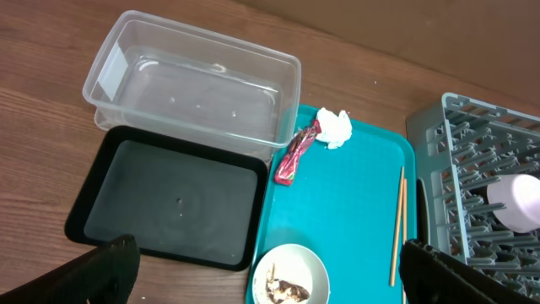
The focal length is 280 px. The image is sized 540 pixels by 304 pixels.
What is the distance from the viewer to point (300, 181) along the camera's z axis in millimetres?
522

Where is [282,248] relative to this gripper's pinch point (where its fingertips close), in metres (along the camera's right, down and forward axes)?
(0.020, 0.120, 0.345)

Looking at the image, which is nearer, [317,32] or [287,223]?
[287,223]

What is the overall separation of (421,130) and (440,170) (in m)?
0.107

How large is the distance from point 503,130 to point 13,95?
994mm

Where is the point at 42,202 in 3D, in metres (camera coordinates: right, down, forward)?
(-0.345, 0.075, 0.410)

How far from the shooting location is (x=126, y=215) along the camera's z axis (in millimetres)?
430

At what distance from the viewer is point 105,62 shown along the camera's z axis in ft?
1.370

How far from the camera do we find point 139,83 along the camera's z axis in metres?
0.513

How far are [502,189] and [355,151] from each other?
0.291 metres

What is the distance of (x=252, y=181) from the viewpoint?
1.636 ft

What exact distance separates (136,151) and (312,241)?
0.344 m

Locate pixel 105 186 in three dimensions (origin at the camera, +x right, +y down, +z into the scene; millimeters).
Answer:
(-266, 54, 437)

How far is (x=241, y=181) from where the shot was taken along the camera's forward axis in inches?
19.46

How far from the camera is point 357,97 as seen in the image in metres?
0.634

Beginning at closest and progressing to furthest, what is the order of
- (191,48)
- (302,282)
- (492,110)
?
1. (302,282)
2. (191,48)
3. (492,110)

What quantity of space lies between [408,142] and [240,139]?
15.45 inches

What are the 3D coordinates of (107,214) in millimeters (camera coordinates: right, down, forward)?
(-254, 97, 424)

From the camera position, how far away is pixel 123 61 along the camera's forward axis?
471 millimetres

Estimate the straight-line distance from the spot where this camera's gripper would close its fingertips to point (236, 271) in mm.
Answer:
372

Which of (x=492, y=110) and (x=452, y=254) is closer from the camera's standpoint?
(x=452, y=254)

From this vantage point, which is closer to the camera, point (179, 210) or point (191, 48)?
point (179, 210)

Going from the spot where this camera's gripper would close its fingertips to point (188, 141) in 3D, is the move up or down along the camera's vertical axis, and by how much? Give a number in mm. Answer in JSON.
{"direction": "up", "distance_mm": 53}

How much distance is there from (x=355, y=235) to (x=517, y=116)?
0.461 m

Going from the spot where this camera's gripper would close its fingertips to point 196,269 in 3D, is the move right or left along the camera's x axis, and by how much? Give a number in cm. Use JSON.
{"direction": "left", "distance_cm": 11.5}

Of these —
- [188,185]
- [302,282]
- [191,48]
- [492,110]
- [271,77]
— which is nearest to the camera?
[302,282]

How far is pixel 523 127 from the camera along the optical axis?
0.637 m
